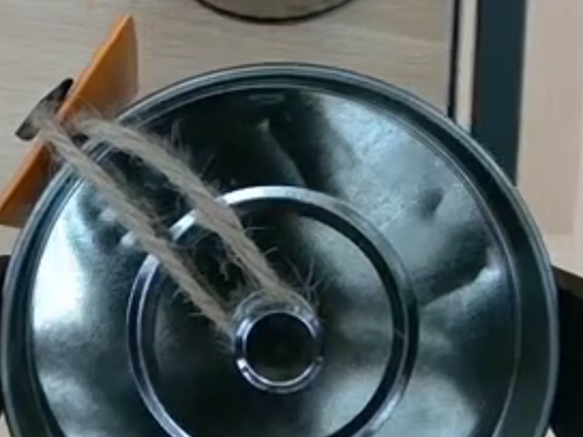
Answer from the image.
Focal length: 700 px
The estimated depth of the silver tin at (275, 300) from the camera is 8.9cm.
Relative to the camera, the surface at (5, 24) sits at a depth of 17.2cm.
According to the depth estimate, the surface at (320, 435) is 9.5cm from the camera.
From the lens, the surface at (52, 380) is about 9.0cm away.
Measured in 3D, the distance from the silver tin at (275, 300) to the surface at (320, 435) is 2.0cm.
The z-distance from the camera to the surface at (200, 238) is 9.1cm.
